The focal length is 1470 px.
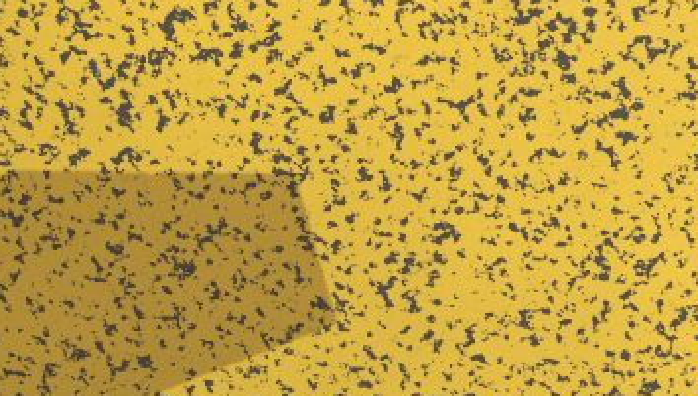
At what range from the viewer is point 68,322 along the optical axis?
0.666 ft

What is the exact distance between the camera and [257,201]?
188 mm

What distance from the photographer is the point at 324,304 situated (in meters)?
0.192

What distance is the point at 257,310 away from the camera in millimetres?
195

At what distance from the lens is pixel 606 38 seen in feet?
0.549

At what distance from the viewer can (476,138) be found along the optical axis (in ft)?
0.580

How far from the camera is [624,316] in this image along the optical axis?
0.182m

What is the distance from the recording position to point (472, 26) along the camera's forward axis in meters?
0.171

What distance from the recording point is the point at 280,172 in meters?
0.185
